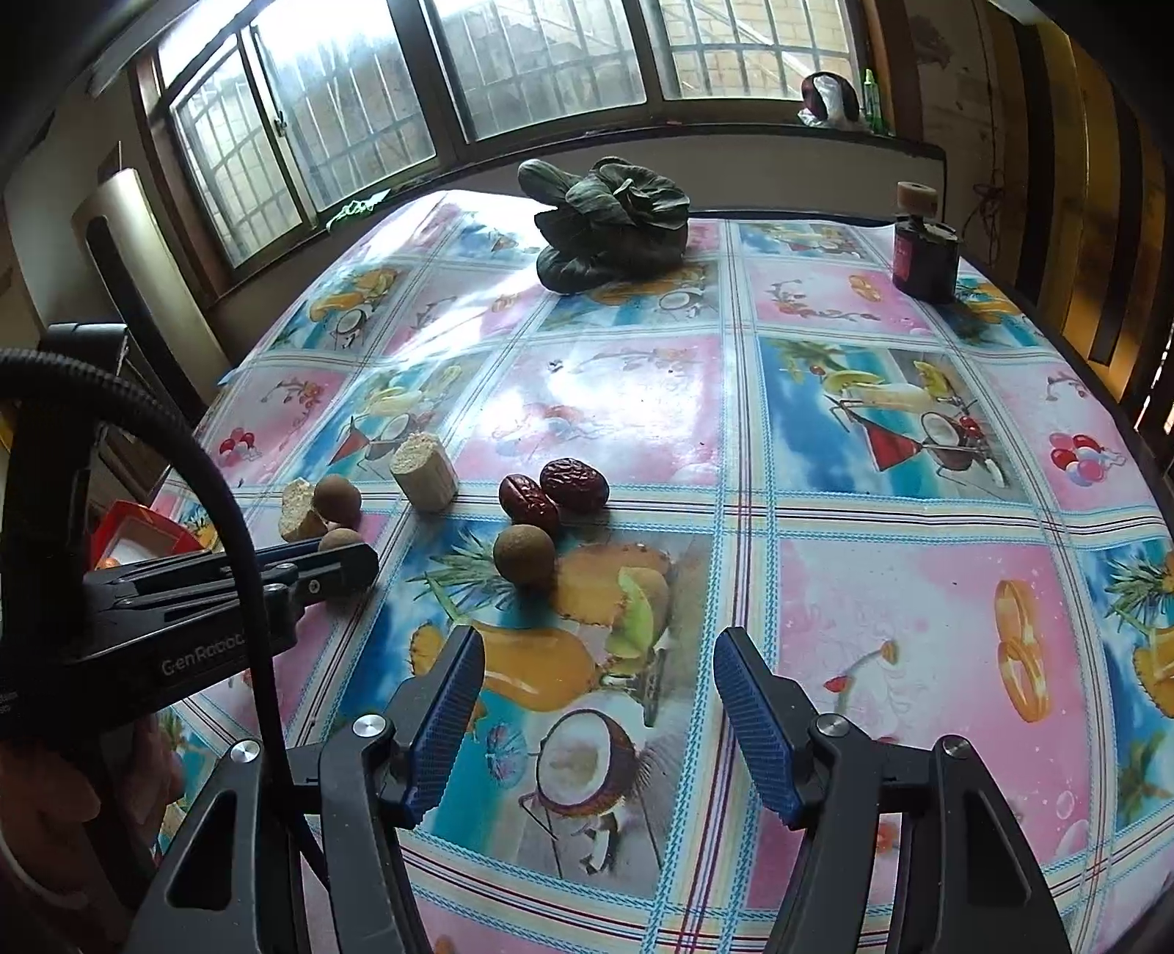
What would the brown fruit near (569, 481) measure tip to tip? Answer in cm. Estimated 2.8 centimeters.
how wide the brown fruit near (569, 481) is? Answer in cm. Approximately 1.9 centimeters.
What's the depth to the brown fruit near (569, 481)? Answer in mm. About 172 millimeters.
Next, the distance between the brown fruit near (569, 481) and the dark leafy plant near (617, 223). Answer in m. It's about 0.266 meters.
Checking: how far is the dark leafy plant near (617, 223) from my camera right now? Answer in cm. 30.8 centimeters from the camera.
